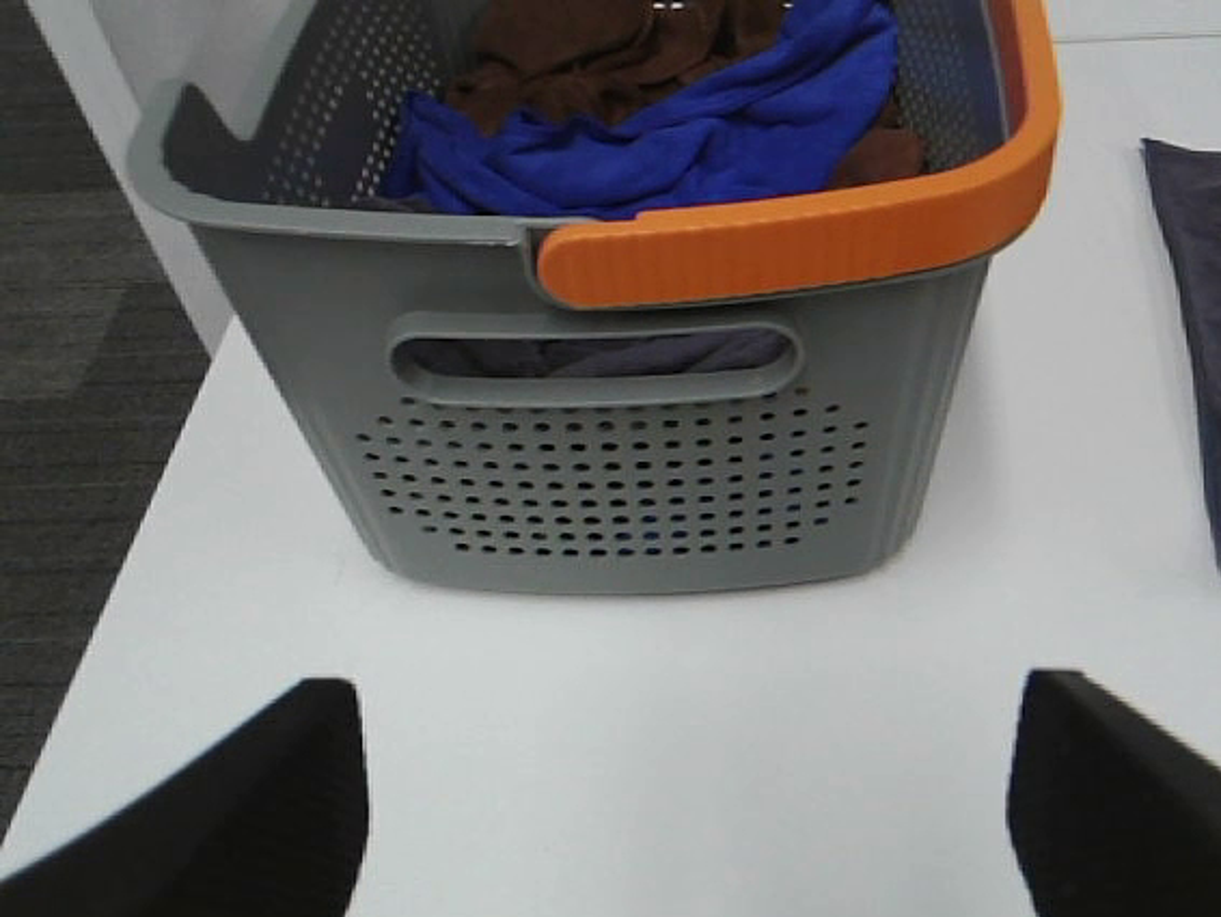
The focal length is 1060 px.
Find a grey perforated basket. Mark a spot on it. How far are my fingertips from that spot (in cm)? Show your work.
Where the fingertips would meet: pixel (685, 750), depth: about 12.1 cm
Grey perforated basket: pixel (779, 473), depth: about 35.7 cm
Ahead = object depth - fingertip depth = 35.7 - 12.1 = 23.6 cm
Right of the fingertips: about 3.2 cm
Down from the fingertips: about -3.1 cm
Straight-line distance = sqrt(ahead^2 + right^2 + down^2) = sqrt(23.6^2 + 3.2^2 + (-3.1)^2) = 24.0 cm
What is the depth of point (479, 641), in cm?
41.4
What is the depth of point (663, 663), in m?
0.403
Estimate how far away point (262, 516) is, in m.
0.460
